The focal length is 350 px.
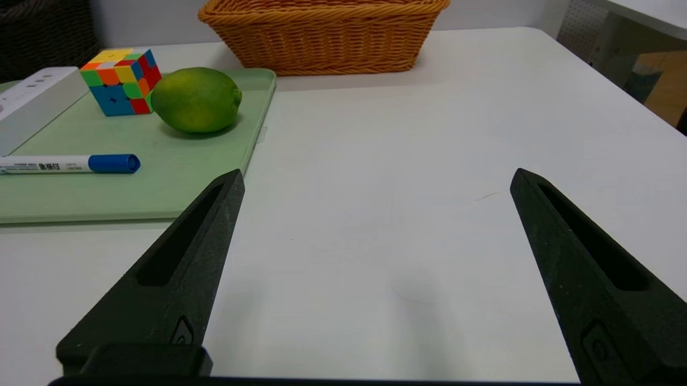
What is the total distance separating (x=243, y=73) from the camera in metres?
0.451

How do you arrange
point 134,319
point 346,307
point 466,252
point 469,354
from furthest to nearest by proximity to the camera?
1. point 466,252
2. point 346,307
3. point 469,354
4. point 134,319

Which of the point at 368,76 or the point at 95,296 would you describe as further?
the point at 368,76

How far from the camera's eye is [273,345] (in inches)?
7.49

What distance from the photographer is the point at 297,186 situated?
29.0cm

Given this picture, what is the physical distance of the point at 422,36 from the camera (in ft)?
1.344

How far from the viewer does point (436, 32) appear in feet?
1.844

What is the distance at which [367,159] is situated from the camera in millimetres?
312

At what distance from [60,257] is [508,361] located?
295 mm

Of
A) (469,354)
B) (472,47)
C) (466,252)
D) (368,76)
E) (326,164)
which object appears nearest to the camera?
(469,354)

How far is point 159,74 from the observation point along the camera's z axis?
0.414m

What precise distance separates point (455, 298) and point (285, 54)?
14.01 inches

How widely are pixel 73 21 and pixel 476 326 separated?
630mm

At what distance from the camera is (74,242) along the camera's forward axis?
252 mm

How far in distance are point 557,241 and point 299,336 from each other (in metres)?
0.147

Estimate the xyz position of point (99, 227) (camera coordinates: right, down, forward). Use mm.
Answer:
(-188, 25, 263)

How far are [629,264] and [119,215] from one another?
30.5cm

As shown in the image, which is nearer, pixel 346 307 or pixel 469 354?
pixel 469 354

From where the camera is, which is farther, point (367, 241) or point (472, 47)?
point (472, 47)

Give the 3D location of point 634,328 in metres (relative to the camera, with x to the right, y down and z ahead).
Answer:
(0.053, 0.024, 0.063)

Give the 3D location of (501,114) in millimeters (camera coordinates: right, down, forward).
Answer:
(161, -83, 360)

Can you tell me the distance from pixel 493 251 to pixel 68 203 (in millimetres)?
332

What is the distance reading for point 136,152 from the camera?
1.099 ft
